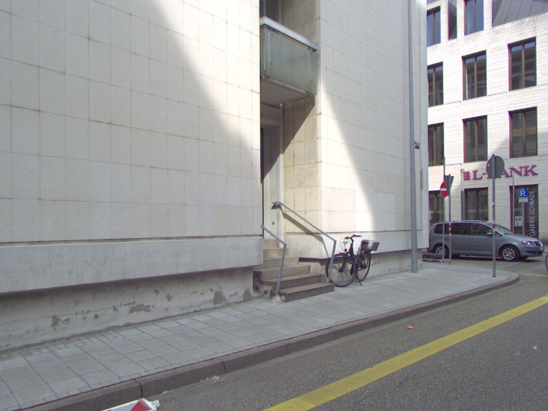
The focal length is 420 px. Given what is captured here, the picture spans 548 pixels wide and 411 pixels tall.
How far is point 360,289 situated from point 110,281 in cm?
523

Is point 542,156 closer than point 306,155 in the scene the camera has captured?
No

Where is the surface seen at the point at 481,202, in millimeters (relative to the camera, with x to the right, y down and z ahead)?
(14351, -203, 30743)

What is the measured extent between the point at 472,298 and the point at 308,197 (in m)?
3.86

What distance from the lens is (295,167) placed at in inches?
382

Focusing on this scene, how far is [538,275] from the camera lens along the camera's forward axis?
12630mm

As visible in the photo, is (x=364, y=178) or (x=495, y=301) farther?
(x=364, y=178)

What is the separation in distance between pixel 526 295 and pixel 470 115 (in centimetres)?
1984

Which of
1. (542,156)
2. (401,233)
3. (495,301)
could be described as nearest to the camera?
(495,301)

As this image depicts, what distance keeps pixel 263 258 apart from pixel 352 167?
3.71 metres

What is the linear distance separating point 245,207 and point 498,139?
2252 cm

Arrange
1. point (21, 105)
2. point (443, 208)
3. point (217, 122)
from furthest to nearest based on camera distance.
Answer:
point (443, 208), point (217, 122), point (21, 105)

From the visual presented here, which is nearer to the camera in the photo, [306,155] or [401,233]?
[306,155]

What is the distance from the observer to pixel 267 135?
10.2m

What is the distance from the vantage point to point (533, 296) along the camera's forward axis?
9041 mm

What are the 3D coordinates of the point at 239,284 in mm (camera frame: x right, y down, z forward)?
(-609, 1351, 7413)

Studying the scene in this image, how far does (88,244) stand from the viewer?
5165 millimetres

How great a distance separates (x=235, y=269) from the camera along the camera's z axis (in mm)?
7317

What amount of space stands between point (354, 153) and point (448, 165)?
18.9m

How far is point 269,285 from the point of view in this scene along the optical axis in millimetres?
7829

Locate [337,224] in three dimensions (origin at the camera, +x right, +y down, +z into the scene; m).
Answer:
(1.42, 0.41, 9.65)

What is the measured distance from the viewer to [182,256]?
6.28 m

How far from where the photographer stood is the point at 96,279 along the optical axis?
17.1ft
